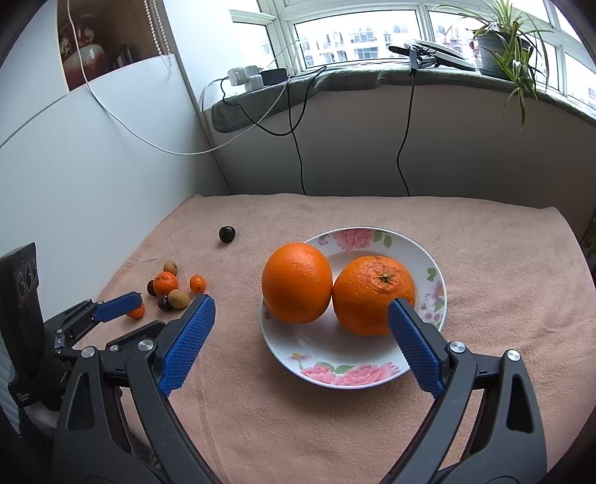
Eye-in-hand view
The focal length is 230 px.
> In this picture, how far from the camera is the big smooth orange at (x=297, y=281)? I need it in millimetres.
Approx. 181 millimetres.
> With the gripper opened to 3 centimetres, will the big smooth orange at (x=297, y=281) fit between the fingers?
Nope.
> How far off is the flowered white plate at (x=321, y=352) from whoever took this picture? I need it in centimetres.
Approx. 18.6 centimetres.
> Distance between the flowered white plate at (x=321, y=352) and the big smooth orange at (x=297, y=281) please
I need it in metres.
Approx. 0.071 metres.
